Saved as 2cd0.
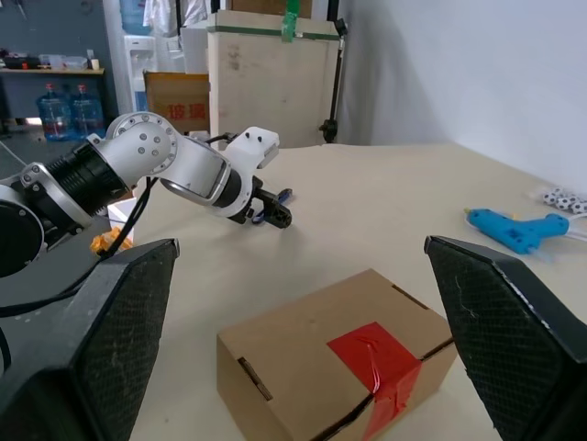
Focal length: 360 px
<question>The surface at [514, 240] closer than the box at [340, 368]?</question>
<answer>no</answer>
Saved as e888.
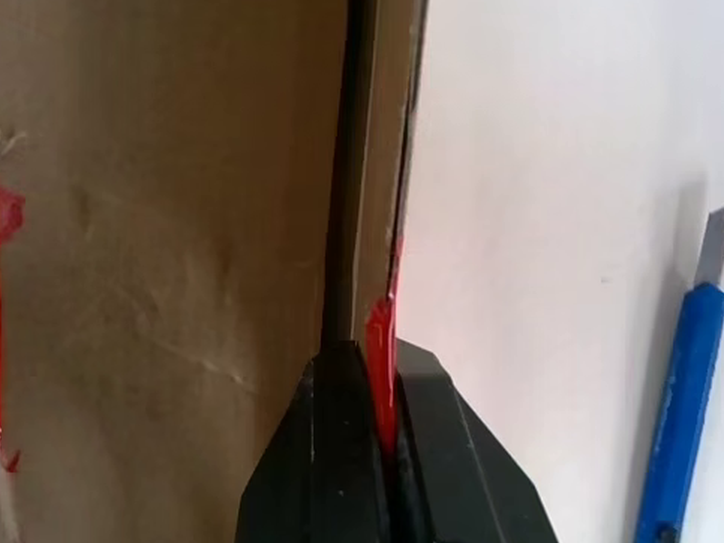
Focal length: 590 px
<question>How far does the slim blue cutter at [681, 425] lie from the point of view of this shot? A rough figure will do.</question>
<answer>I'd say 19 centimetres.</answer>
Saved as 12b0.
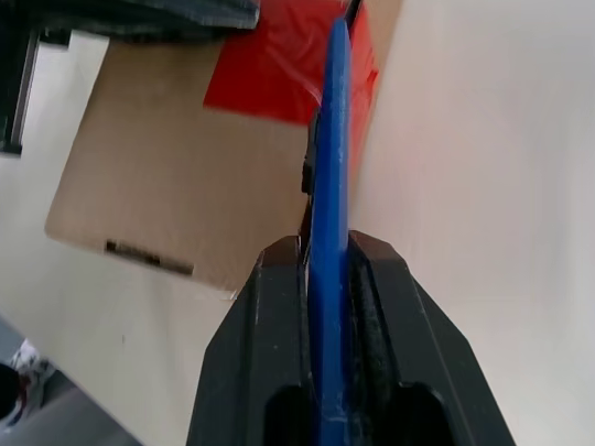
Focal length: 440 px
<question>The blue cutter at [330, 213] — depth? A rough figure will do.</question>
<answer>Approximately 8 centimetres.</answer>
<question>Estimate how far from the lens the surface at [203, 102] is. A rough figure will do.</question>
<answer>Roughly 14 centimetres from the viewpoint.</answer>
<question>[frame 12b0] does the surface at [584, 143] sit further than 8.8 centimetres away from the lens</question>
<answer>yes</answer>
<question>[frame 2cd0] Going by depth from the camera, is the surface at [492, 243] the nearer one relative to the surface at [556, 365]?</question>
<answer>no</answer>
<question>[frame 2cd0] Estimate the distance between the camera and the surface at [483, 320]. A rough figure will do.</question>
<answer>About 7 centimetres.</answer>
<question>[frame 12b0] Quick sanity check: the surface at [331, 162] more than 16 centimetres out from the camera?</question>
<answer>no</answer>
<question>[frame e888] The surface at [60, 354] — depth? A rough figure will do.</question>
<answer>Around 9 centimetres.</answer>
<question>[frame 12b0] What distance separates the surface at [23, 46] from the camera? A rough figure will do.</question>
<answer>Somewhere near 14 centimetres.</answer>
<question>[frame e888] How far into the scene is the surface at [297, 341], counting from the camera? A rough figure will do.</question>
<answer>I'd say 11 centimetres.</answer>
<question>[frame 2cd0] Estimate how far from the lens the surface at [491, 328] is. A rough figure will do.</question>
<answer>Maybe 7 centimetres.</answer>
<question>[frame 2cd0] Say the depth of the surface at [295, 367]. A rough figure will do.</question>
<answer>I'd estimate 21 centimetres.</answer>
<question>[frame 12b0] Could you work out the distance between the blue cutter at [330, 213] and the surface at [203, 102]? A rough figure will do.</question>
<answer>~8 centimetres</answer>
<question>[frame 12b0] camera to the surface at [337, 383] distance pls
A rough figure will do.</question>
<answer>It's roughly 7 centimetres from the lens.</answer>
